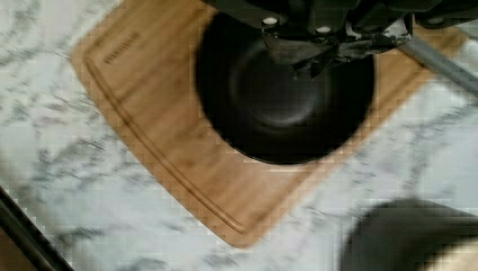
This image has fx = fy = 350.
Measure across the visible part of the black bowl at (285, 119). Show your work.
Real span: about 15.8 cm
Opposite edges: (196, 74), (360, 121)
Apparent span = sqrt((360 - 196)^2 + (121 - 74)^2) = 171 px
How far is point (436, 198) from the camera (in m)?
0.395
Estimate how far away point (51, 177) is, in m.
0.407
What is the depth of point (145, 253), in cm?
39.8
